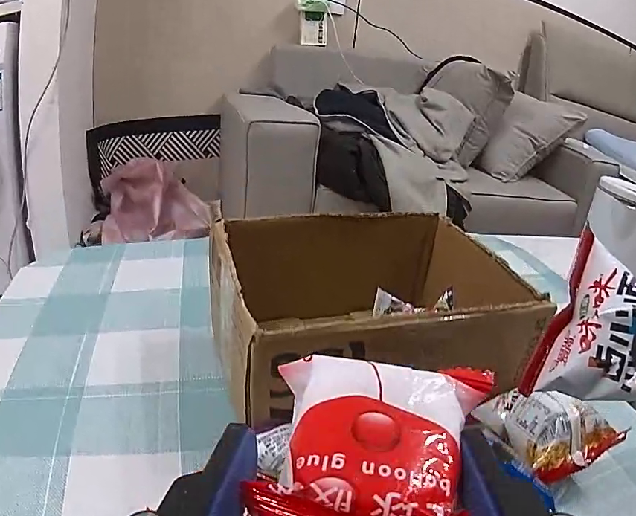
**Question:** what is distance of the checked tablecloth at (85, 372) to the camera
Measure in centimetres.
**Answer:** 40.0 cm

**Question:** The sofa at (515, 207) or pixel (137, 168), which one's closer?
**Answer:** the sofa at (515, 207)

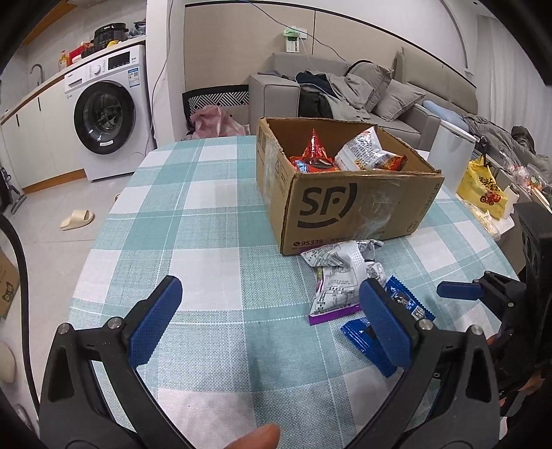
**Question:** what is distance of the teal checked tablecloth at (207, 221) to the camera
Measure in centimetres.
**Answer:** 32.3 cm

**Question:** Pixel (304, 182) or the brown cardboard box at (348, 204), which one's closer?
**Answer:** pixel (304, 182)

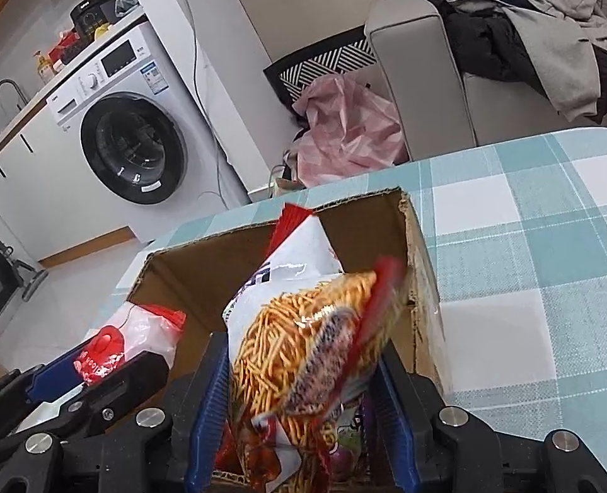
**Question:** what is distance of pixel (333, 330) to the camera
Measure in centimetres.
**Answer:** 8.9 cm

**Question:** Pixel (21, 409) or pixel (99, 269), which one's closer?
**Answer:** pixel (21, 409)

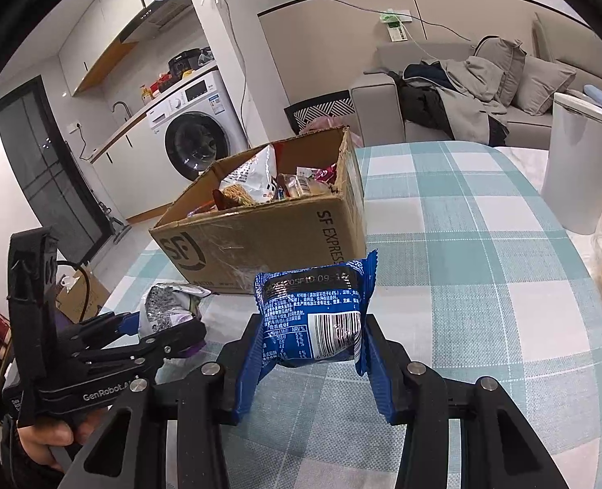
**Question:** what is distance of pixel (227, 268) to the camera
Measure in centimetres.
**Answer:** 26.3 cm

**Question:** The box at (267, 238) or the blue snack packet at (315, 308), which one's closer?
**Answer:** the blue snack packet

